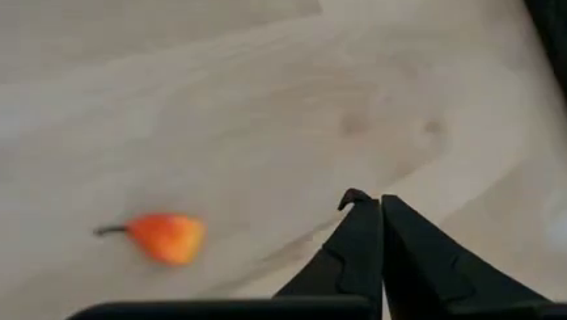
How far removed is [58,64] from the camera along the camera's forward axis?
23.2 cm

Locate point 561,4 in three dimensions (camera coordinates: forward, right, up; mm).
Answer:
(436, 315, 176)

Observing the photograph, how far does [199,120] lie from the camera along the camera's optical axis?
260mm

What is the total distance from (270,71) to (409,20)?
0.485 feet

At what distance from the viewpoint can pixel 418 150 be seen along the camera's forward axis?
334 millimetres

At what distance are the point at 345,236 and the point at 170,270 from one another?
0.181 meters

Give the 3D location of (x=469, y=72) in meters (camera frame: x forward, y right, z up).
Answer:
(0.377, 0.175, 0.082)

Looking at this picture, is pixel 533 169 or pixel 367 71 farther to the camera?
pixel 533 169

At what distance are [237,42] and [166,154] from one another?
0.283 feet

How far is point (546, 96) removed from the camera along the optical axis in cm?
42.9

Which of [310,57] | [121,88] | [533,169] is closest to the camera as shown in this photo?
[121,88]

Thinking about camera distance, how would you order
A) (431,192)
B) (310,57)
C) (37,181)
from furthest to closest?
(431,192) → (310,57) → (37,181)

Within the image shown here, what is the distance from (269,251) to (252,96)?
98 millimetres

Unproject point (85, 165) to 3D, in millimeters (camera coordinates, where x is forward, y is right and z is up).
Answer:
(231, -100, -3)

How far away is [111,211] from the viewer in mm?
233

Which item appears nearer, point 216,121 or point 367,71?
point 216,121

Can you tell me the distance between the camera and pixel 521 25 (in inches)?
16.84

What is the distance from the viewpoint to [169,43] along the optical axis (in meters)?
0.259

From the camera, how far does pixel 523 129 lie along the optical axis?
401 millimetres

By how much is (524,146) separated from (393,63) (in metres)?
0.176

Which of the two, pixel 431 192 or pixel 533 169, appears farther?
pixel 533 169

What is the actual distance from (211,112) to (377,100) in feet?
0.432

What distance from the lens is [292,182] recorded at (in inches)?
11.05
